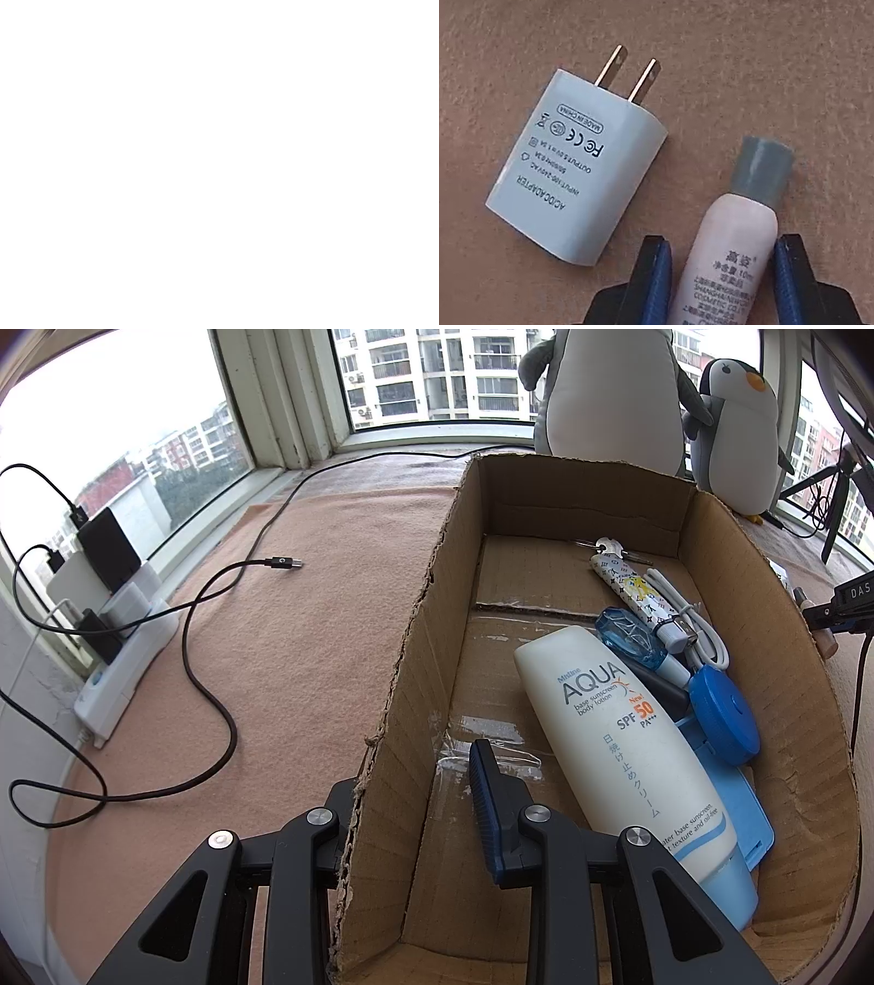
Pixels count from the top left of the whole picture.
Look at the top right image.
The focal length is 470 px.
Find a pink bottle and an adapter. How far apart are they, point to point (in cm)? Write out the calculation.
Pink bottle: at (723, 284), depth ≈ 11.1 cm
Adapter: at (578, 163), depth ≈ 12.1 cm
Gap across the image ≈ 4.8 cm
Depth gap = 12.1 - 11.1 = 1.0 cm
Total distance = √(gap across the image² + depth gap²) = √(4.8² + 1.0²) = 4.9 cm
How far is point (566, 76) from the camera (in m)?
0.13
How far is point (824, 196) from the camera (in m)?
0.13
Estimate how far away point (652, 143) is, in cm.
13.1
